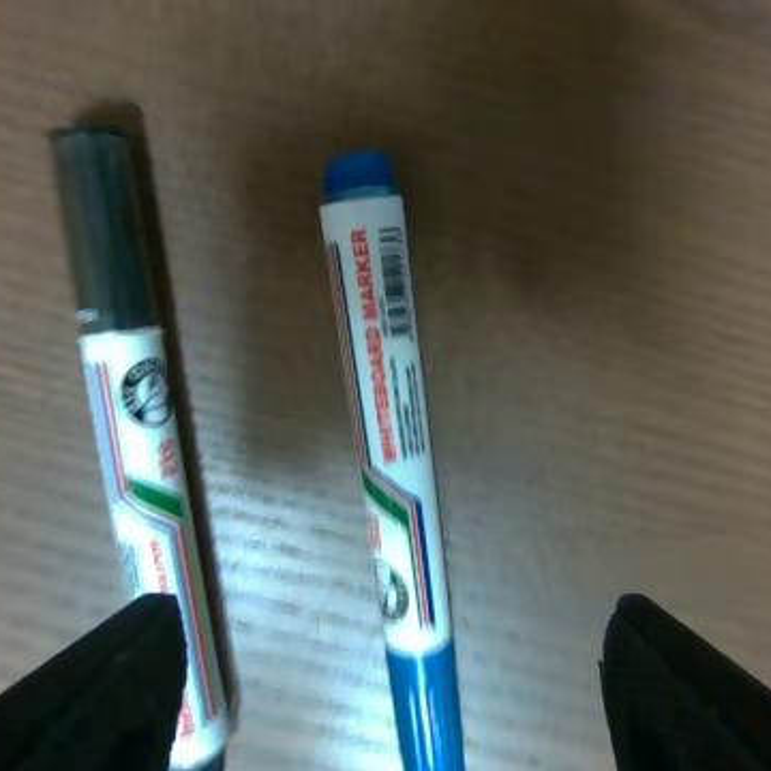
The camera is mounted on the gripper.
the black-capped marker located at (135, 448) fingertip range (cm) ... 7
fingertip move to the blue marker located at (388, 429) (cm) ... right: 0, up: 1, forward: 5
